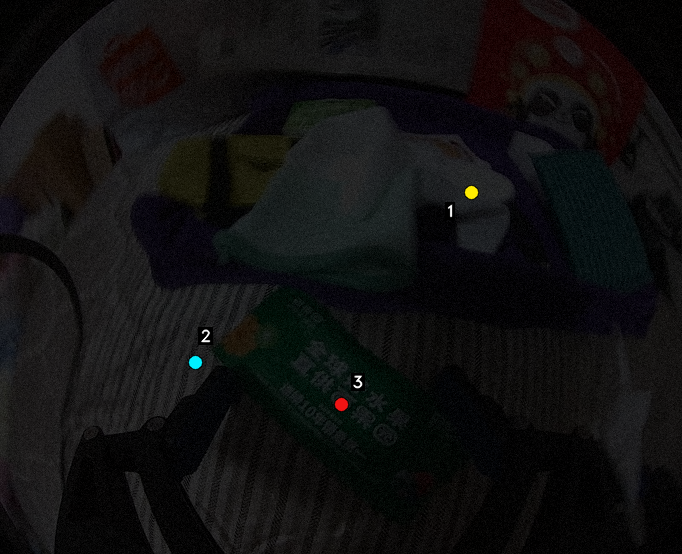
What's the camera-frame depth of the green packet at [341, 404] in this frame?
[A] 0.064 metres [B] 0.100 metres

[B] 0.100 metres

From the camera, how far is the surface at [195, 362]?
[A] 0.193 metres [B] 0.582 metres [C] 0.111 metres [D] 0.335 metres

[C] 0.111 metres

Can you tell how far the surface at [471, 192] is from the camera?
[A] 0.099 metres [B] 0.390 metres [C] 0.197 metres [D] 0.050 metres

[A] 0.099 metres

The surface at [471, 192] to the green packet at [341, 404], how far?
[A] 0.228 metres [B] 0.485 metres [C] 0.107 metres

[C] 0.107 metres

